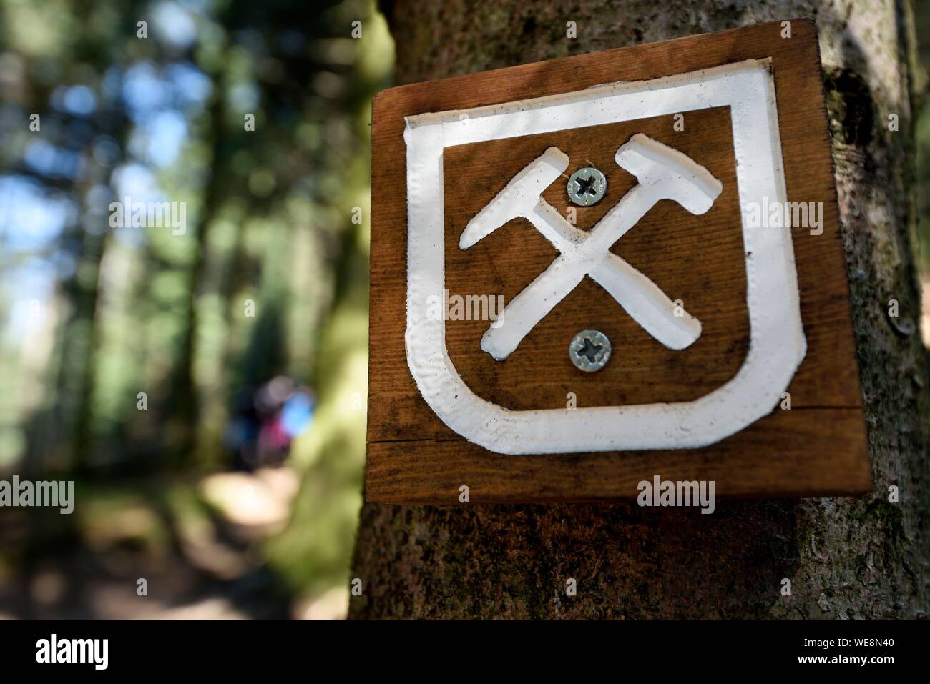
* **sensor-to-wooden sign plaque distance (cm):** 19.0
* **estimated width of the white painted shield outline (cm):** 9.2
* **depth to the white painted shield outline (cm):** 18.1
* **width across the wooden sign plaque (cm):** 11.4
* **the wooden sign plaque @ (614, 269)–the white painted shield outline @ (758, 246) distance (cm):** 3.2
